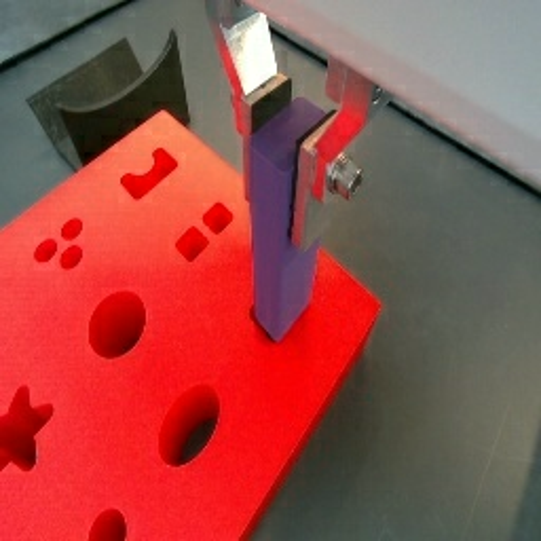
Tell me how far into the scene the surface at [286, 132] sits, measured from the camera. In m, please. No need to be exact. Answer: 0.13 m.
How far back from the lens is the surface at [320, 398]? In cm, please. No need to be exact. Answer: 19 cm.
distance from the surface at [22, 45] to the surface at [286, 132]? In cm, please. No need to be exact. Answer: 46 cm.
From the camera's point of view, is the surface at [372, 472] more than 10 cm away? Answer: Yes.
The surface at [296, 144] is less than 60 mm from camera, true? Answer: No.
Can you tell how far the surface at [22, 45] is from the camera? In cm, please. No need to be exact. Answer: 41 cm.
